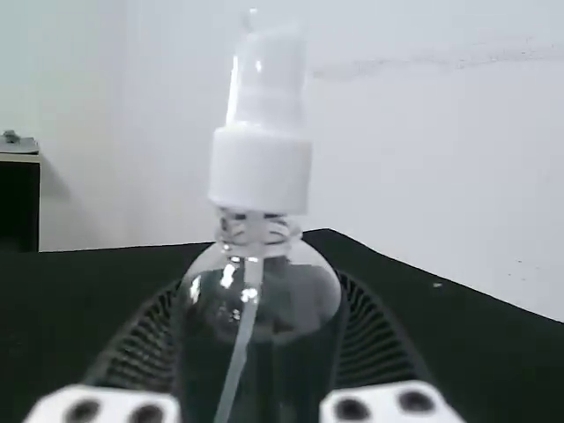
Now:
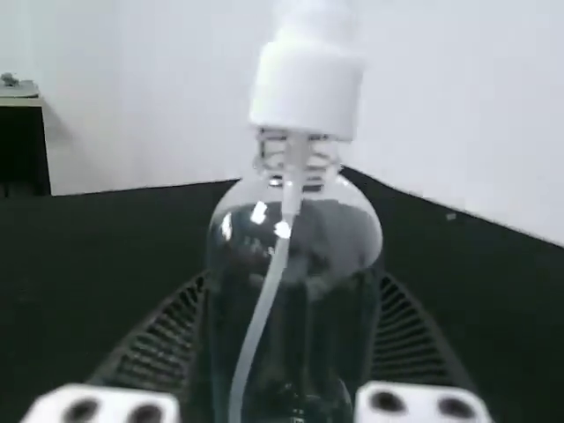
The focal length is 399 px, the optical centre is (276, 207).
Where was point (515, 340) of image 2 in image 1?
[498, 407]
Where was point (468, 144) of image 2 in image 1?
[451, 214]
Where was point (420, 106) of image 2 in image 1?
[405, 177]
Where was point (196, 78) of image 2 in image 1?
[195, 143]
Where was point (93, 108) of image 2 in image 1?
[92, 167]
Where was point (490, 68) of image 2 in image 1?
[468, 145]
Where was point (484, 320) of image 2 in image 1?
[469, 386]
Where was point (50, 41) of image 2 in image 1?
[56, 103]
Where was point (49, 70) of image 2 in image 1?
[52, 129]
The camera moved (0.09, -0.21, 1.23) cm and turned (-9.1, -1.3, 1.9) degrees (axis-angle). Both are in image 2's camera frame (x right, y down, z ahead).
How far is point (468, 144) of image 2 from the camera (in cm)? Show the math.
Same point in image 1: (451, 214)
Lens distortion: small
With the camera's turn undone = (451, 214) rotated by (9.1, 1.3, -1.9) degrees = (463, 144)
Shift in x = 463 - 468 = -5 px, too small to triangulate
Estimated depth ~ 38.2 cm
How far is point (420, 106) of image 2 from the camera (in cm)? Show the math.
Same point in image 1: (405, 177)
Lens distortion: small
With the camera's turn undone = (405, 177) rotated by (9.1, 1.3, -1.9) degrees = (416, 107)
Shift in x = 416 - 420 = -4 px, too small to triangulate
Estimated depth ~ 42.0 cm
